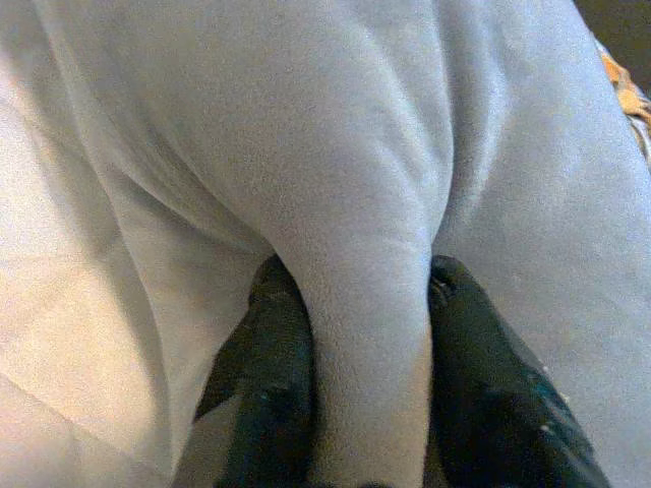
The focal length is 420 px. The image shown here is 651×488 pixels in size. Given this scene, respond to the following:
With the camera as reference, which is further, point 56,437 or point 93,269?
point 93,269

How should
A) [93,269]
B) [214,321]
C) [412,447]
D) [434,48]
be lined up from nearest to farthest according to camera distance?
[412,447], [434,48], [214,321], [93,269]

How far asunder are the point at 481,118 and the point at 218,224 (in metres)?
0.065

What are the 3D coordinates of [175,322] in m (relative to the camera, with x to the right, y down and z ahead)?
(-0.045, 0.023, 0.125)

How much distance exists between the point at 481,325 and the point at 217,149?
5.4 centimetres

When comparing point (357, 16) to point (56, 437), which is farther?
point (56, 437)

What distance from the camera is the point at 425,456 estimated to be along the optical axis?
0.065 metres

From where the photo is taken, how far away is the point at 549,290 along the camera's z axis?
9.9cm

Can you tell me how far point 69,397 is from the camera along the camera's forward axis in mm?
130

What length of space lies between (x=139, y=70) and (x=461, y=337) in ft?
0.258

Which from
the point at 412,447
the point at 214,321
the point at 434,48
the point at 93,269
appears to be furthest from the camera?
the point at 93,269

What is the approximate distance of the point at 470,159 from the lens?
93mm

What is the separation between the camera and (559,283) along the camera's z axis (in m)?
0.099

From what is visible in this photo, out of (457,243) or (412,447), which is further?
(457,243)

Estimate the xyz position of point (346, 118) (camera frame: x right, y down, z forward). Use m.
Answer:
(0.003, -0.022, 0.070)

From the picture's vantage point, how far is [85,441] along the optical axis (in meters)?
0.127

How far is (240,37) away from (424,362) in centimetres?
6.2

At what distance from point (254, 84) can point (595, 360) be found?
0.313ft

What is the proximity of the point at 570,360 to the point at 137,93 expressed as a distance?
0.112 meters

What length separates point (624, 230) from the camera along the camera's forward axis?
4.05 inches

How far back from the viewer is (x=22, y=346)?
13.1 cm

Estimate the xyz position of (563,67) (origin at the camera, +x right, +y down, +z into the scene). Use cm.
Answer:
(5.9, -4.5, 10.4)

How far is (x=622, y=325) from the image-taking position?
0.100 m
